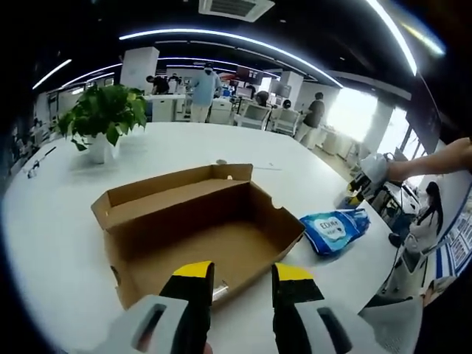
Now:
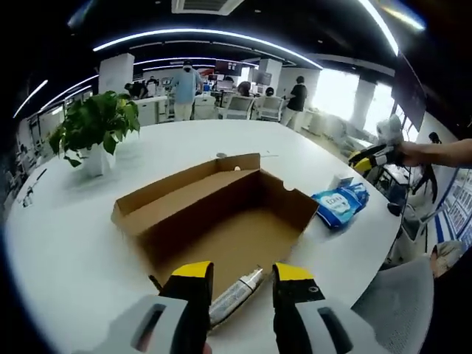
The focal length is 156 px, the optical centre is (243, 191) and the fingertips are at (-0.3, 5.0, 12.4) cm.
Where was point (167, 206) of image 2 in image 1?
[149, 205]
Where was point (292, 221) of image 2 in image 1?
[276, 241]
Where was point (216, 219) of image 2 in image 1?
[198, 226]
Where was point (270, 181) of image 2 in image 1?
[259, 196]
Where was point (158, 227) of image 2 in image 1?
[133, 224]
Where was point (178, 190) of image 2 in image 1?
[169, 190]
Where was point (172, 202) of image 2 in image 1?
[156, 201]
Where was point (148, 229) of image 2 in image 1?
[121, 225]
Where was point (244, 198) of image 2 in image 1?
[230, 209]
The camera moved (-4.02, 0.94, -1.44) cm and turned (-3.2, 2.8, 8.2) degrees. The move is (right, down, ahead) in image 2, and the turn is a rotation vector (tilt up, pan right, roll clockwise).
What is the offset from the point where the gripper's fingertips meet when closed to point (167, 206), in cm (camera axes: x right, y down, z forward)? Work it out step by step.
Match in image 1: (149, 205)
Lens distortion: too large to triangulate
Depth: about 24.9 cm
Right of the camera: about -13.2 cm
Down from the camera: about 2.6 cm
Offset = (right, down, depth) - fingertips = (-13.2, 2.6, 24.9) - (-0.3, 5.0, 12.4) = (-12.9, -2.4, 12.5) cm
Between the fingers? no
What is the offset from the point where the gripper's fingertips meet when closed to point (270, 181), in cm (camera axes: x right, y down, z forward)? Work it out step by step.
Match in image 1: (259, 196)
Lens distortion: small
Corrected for the turn = (259, 196) rotated by (3.2, -2.8, -8.2) degrees = (251, 186)
Parallax in x = 251 - 270 = -19 px
Pixels from centre = 251 - 243 = 8 px
Depth = (focal length * move right - pixels from centre * move ahead) / parallax = (156 * (-4.02) - 8 * (-1.44)) / (-19) = (-627.12 - (-11.52)) / (-19) = -615.6 / (-19) = 32.4 cm
Right of the camera = (x - centre x) * depth / focal length = (270 - 243) * 32.4 / 156 = 5.6 cm
Down from the camera = (y - centre y) * depth / focal length = (181 - 191) * 32.4 / 156 = -2.1 cm
Offset = (right, down, depth) - fingertips = (5.6, -2.1, 32.4) - (-0.3, 5.0, 12.4) = (5.9, -7.1, 20.0) cm
Between the fingers? no
